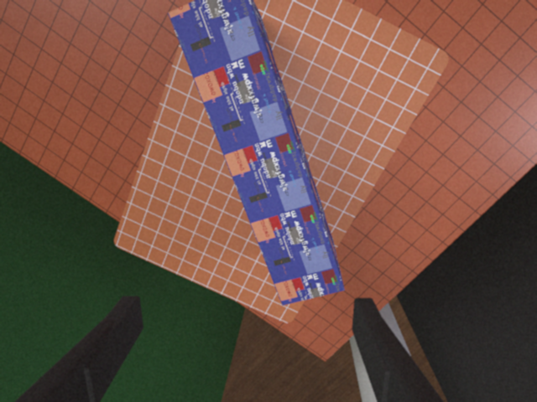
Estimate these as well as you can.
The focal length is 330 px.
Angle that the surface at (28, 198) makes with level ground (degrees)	90
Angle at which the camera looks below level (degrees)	71
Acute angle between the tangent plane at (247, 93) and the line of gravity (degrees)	90
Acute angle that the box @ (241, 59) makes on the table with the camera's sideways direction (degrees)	70
